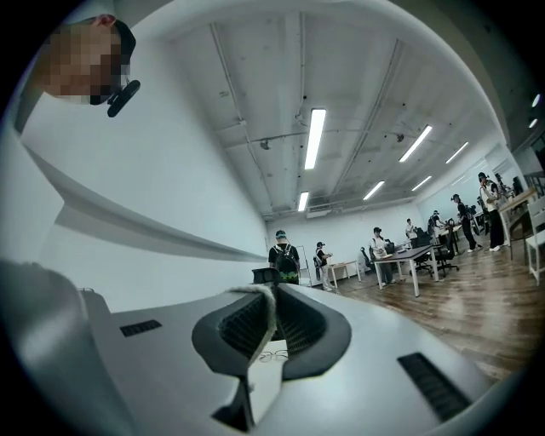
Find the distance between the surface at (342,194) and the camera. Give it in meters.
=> ~4.51 m
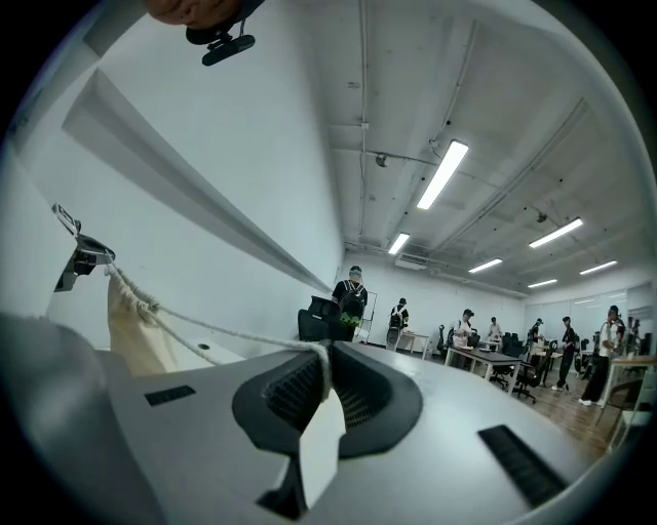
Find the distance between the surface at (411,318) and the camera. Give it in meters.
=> ~4.19 m
